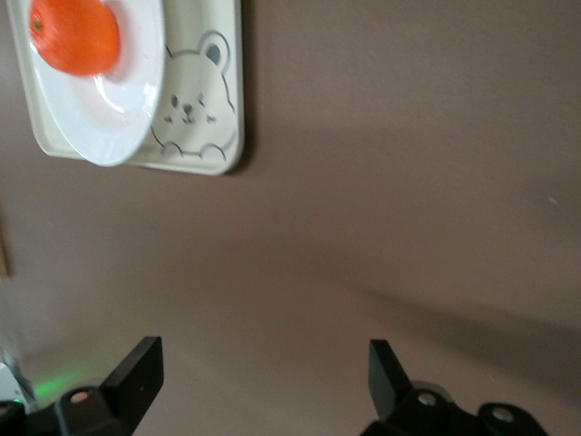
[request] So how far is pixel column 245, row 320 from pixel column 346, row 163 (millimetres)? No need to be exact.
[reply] Taking depth into account, pixel column 245, row 320 and pixel column 346, row 163 are 184 mm apart.
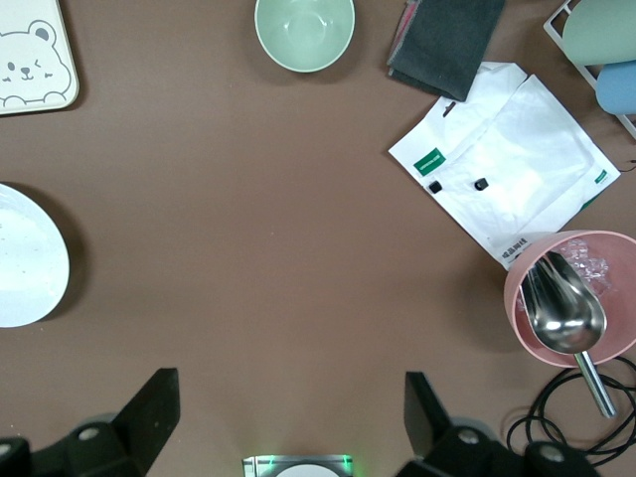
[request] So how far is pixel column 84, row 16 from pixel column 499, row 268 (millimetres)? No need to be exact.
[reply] Taking depth into account, pixel column 84, row 16 and pixel column 499, row 268 are 686 mm apart.
